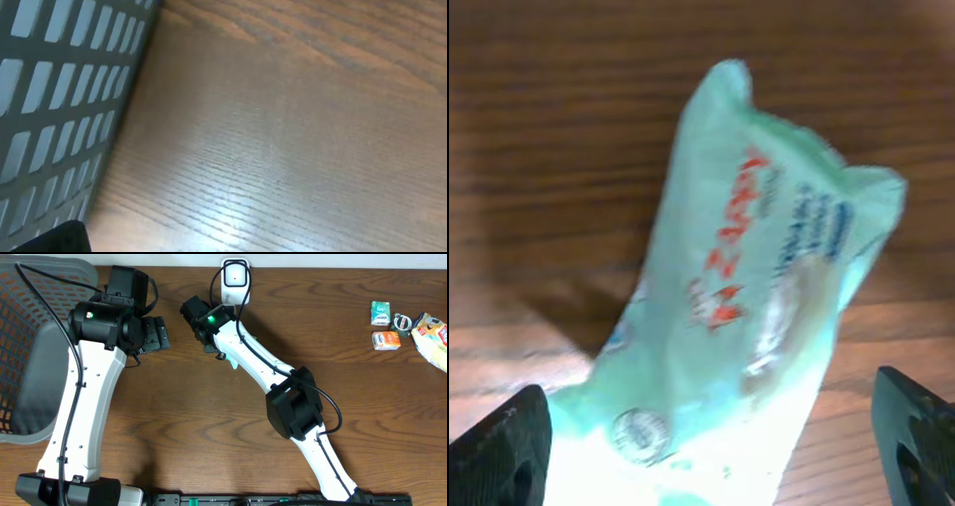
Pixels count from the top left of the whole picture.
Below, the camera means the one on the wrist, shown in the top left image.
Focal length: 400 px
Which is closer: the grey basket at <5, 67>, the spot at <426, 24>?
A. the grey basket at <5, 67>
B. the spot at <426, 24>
A. the grey basket at <5, 67>
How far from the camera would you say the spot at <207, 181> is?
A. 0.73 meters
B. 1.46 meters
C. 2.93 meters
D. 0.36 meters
D. 0.36 meters
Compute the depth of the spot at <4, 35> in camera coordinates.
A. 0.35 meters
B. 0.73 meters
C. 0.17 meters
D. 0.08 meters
C. 0.17 meters
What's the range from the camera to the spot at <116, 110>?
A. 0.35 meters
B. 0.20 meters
A. 0.35 meters
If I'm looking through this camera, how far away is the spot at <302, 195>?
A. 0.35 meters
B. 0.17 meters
A. 0.35 meters
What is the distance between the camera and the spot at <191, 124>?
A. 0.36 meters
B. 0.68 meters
A. 0.36 meters
